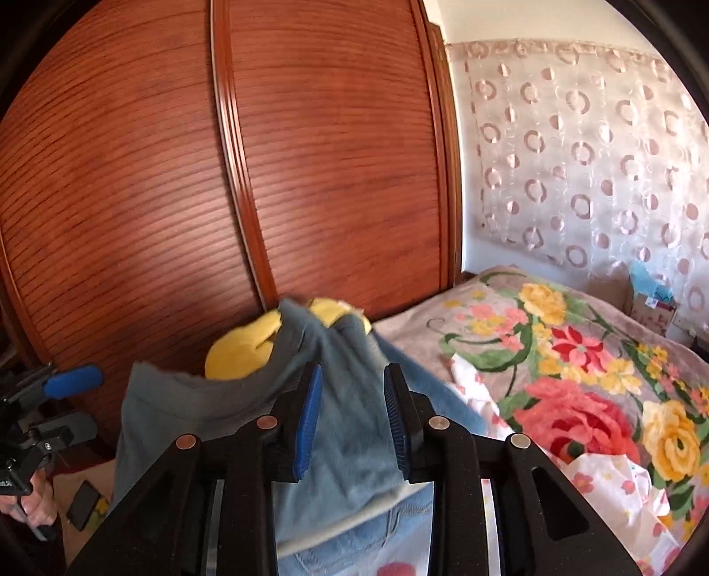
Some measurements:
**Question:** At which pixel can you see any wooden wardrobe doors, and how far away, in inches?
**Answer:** <310, 155>, 25.2in

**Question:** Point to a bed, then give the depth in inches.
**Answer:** <576, 355>, 23.2in

